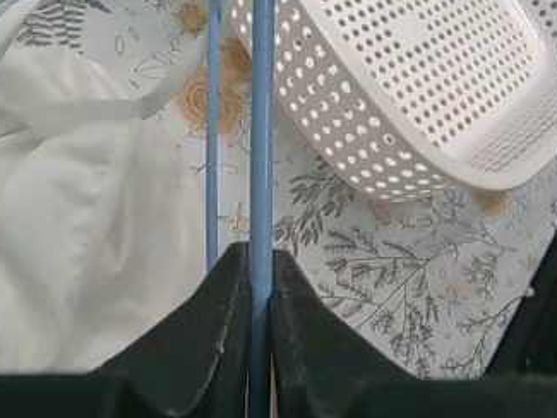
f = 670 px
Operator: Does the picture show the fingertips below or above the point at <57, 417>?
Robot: Above
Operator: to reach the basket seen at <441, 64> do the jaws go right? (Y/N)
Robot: Y
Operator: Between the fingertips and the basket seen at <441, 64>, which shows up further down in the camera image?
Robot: The fingertips
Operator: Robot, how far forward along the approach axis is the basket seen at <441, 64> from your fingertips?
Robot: About 0.311 m
